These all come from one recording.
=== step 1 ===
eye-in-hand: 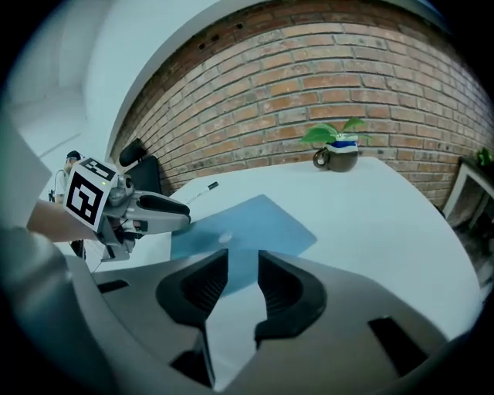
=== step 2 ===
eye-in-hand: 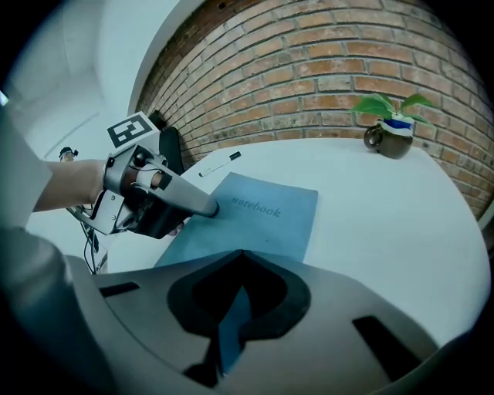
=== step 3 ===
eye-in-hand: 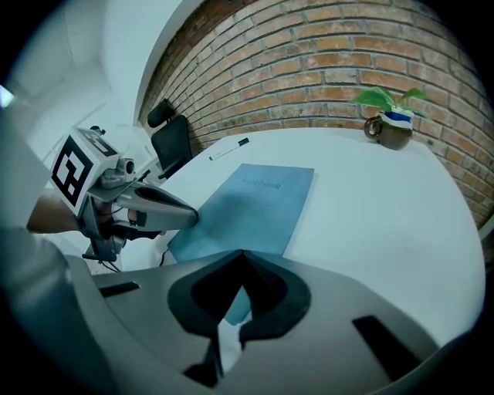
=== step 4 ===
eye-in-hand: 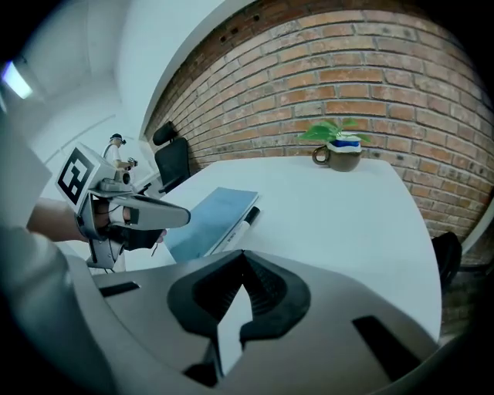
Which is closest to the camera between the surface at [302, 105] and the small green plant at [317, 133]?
the small green plant at [317, 133]
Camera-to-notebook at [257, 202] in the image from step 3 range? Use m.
0.16 m
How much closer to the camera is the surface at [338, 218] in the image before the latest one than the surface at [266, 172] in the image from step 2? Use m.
0.13 m
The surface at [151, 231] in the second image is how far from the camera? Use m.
0.13 m
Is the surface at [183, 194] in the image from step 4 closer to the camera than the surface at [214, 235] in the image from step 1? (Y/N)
N
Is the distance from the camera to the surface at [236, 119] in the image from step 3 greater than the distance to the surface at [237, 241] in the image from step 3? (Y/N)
Y
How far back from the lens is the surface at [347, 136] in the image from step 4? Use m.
0.20 m
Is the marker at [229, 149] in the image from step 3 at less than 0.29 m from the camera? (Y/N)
N
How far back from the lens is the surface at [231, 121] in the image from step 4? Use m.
0.60 m
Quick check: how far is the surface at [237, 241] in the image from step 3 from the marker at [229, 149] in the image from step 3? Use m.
0.32 m
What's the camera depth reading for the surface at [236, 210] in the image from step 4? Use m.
0.24 m
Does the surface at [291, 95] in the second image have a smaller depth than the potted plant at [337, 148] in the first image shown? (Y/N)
N
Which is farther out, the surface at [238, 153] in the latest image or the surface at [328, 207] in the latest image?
the surface at [238, 153] in the latest image
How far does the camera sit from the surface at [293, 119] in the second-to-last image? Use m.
0.43 m
